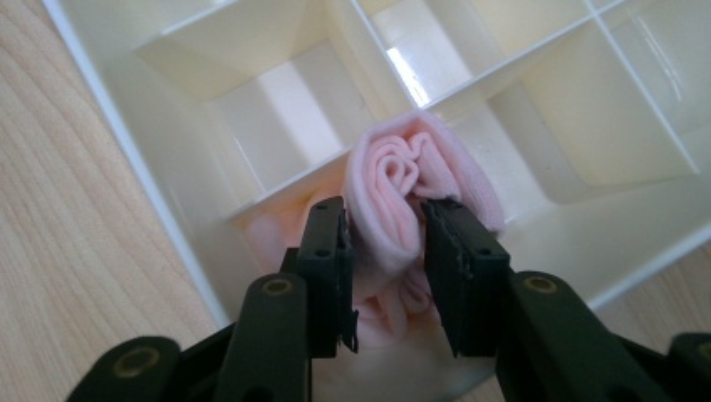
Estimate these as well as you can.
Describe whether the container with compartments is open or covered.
It is open, with no lid over its compartments.
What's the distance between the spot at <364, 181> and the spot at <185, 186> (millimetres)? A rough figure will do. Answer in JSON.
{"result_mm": 44}
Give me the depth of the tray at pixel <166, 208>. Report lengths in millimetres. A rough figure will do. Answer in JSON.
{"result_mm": 73}
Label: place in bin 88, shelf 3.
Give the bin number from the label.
Bin 88.
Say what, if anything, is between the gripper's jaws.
A piece of pink fabric is between the gripper's jaws.
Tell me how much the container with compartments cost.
Can't tell from the photo.
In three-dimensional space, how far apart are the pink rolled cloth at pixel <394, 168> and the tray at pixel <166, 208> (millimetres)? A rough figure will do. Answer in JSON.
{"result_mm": 57}
